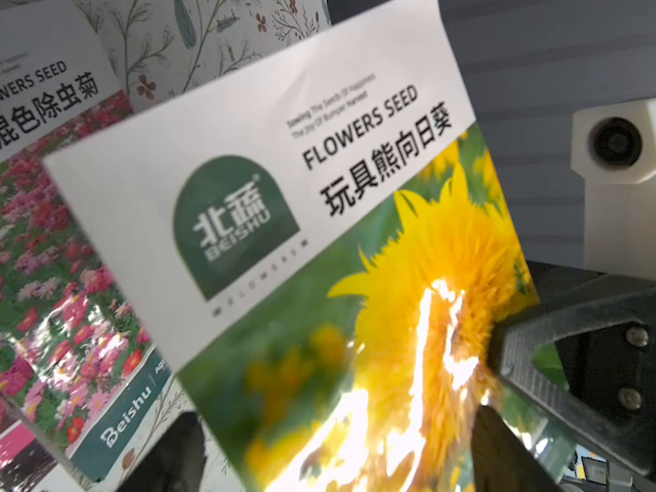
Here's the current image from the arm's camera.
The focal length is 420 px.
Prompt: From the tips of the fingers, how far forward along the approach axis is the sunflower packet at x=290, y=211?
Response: 0.021 meters

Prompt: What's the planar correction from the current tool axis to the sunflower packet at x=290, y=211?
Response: left by 0.009 meters, up by 0.042 meters

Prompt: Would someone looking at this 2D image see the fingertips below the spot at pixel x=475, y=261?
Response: yes

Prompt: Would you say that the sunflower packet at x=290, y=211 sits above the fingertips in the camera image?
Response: yes

